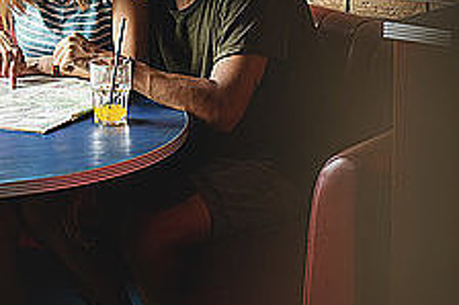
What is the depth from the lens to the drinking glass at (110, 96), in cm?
264.5
